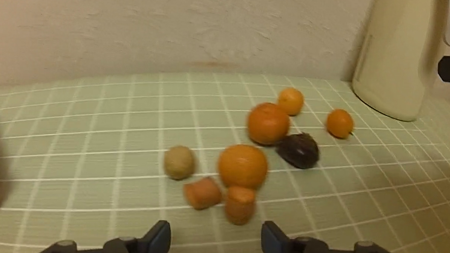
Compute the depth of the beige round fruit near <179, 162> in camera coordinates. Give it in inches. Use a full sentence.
In this image, the depth of the beige round fruit near <179, 162> is roughly 8.6 in.

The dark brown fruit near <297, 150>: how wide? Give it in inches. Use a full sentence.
The physical width of the dark brown fruit near <297, 150> comes out to 1.5 in.

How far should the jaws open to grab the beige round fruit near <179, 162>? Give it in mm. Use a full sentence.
The beige round fruit near <179, 162> is approximately 27 mm in width.

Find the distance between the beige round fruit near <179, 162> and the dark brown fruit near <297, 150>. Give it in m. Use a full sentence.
A straight line from the beige round fruit near <179, 162> to the dark brown fruit near <297, 150> would be 0.106 m long.

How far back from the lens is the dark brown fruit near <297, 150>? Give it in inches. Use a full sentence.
The dark brown fruit near <297, 150> appears at a camera distance of 9.7 in.

